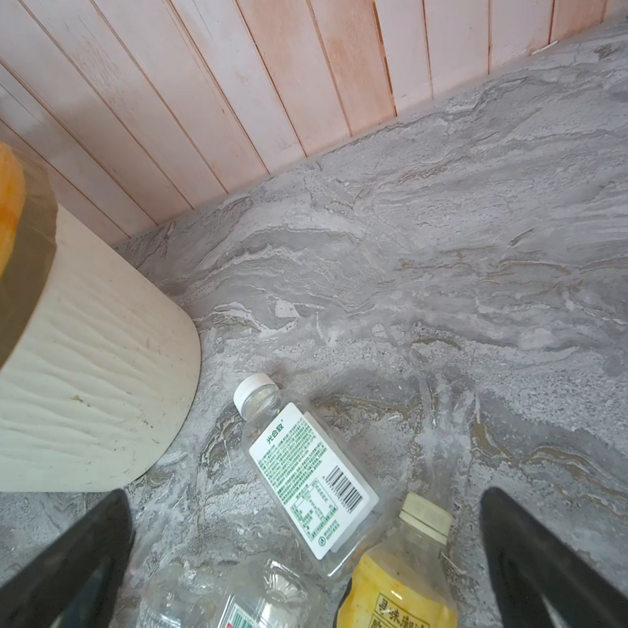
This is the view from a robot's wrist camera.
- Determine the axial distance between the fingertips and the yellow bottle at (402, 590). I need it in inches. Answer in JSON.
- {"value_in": 1.8}
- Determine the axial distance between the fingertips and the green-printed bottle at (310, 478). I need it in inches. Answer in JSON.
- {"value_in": 4.6}
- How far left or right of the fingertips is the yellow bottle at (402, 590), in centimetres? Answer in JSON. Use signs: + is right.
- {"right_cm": 5.6}
